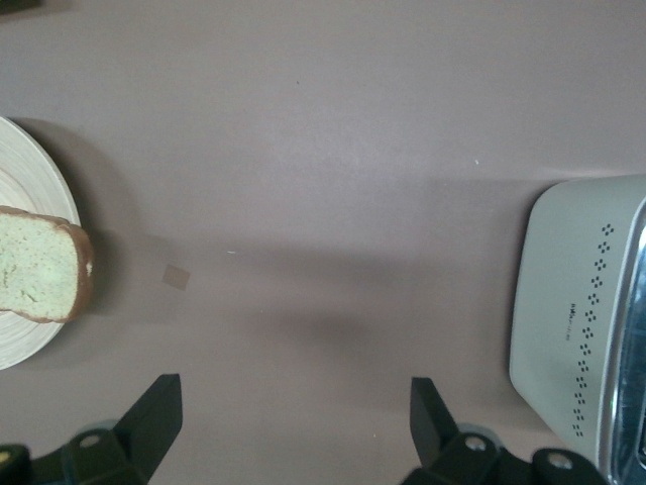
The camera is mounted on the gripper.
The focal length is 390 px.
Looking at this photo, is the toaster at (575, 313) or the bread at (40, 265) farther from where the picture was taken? The bread.
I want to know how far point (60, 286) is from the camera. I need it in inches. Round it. 16 in.
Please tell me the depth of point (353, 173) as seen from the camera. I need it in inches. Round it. 17 in.
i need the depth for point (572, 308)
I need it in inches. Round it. 13 in.
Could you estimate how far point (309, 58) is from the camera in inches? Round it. 17 in.
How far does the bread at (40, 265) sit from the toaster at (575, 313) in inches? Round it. 20 in.
